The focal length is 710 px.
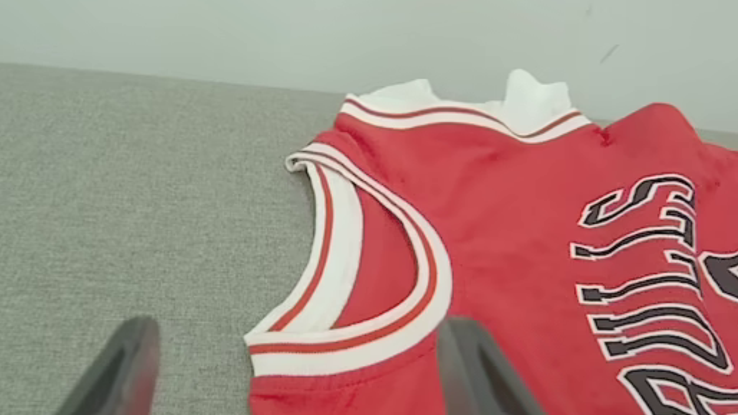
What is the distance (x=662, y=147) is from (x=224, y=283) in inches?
9.64

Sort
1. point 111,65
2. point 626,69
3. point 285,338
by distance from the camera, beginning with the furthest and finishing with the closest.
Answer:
point 626,69 > point 111,65 > point 285,338

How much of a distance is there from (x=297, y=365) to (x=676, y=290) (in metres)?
0.159

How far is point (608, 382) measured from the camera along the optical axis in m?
0.258

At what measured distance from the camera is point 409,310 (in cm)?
26.4

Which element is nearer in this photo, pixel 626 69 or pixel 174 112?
pixel 174 112

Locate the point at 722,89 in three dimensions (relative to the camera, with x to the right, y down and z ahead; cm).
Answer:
(32.2, -10.6, 69.0)

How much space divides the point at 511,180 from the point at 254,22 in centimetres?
31.6

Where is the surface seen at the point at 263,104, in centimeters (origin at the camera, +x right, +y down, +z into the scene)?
(-6.4, -6.2, 42.7)

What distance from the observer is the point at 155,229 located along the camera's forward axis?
290mm

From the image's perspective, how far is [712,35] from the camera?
0.661m

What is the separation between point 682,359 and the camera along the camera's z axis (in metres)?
0.269

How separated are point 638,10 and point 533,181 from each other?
342 mm

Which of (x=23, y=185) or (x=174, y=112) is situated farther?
(x=174, y=112)

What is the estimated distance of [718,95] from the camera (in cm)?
69.3

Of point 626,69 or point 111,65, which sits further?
point 626,69

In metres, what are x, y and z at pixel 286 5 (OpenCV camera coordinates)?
(-0.069, -0.167, 0.594)

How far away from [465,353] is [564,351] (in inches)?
7.23

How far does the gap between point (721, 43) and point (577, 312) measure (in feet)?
1.558

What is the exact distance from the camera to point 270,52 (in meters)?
0.611

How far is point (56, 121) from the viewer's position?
0.365 meters

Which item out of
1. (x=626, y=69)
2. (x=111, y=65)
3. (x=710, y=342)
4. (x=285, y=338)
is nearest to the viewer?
(x=285, y=338)

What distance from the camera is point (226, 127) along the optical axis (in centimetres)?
38.7
